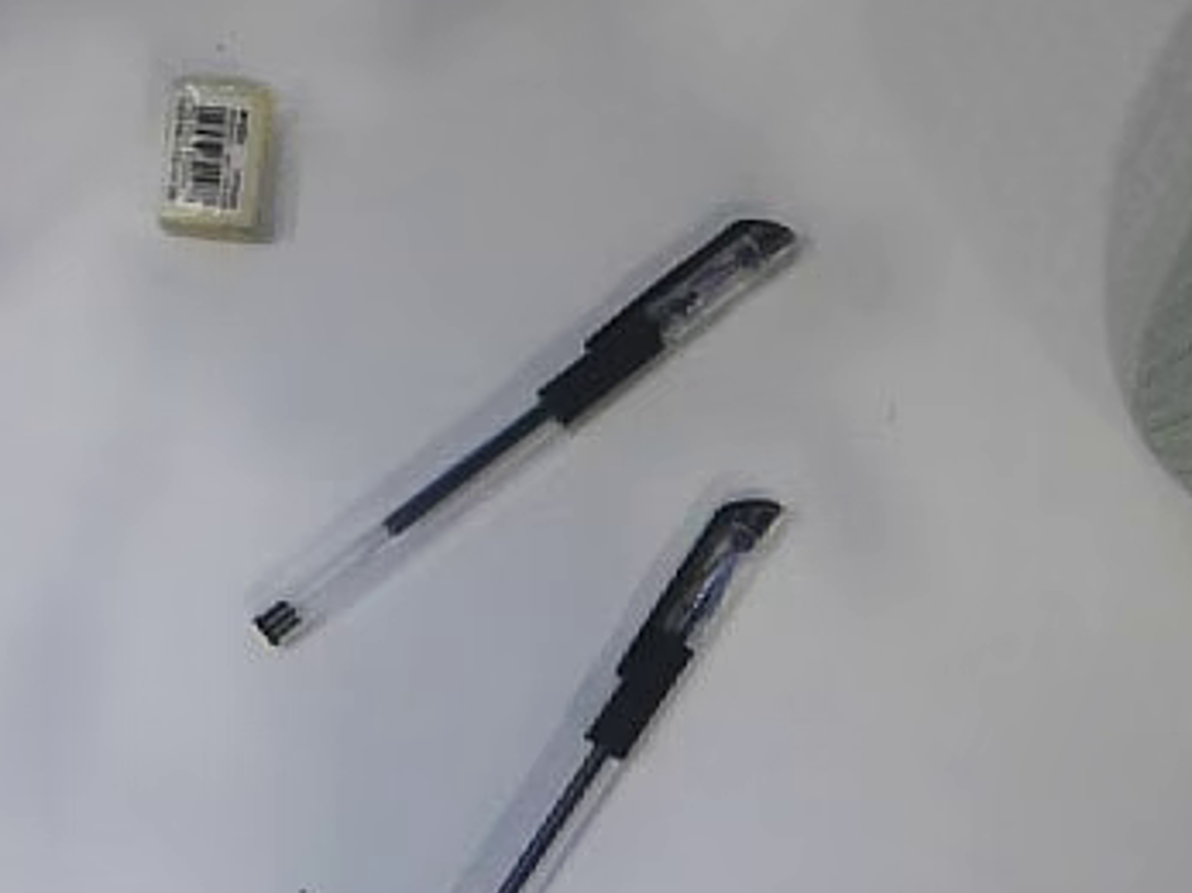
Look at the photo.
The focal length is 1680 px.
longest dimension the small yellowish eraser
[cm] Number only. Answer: 3.6
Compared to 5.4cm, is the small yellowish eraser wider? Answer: No.
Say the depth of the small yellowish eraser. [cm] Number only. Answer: 38.1
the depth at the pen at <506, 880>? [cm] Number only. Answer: 37.7
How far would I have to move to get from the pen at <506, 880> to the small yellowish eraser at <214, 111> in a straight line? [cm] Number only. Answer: 18.5
